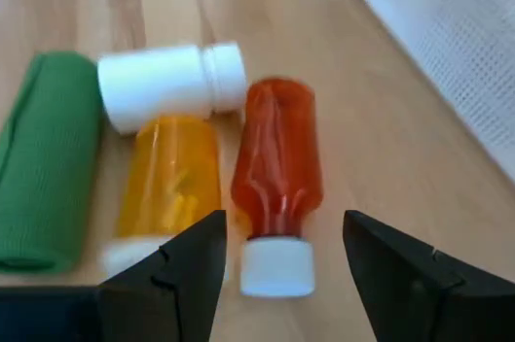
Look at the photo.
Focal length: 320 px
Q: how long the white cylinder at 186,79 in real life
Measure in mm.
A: 66mm
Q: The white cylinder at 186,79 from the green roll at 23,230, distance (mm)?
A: 89mm
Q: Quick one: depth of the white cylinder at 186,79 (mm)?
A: 146mm
